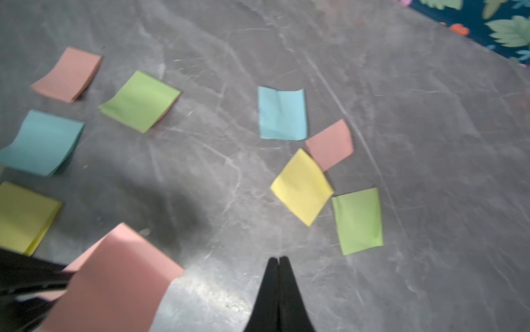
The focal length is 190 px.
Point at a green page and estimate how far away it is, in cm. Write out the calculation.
Pixel: (146, 97)
Endpoints: (125, 84), (158, 119)
Span in the image = sqrt((158 - 125)**2 + (119 - 84)**2) = 48 px
Actual span ~ 7.5 cm
Depth = focal length * actual span / span in the image = 190 * 7.5 / 48 = 29.7 cm
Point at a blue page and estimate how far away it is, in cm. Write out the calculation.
Pixel: (280, 105)
Endpoints: (282, 91), (282, 139)
Span in the image = 139 - 91 = 48 px
Actual span ~ 7.4 cm
Depth = focal length * actual span / span in the image = 190 * 7.4 / 48 = 29.3 cm
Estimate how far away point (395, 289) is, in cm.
25.7
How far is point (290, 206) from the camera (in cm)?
26.2
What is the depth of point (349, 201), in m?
0.272
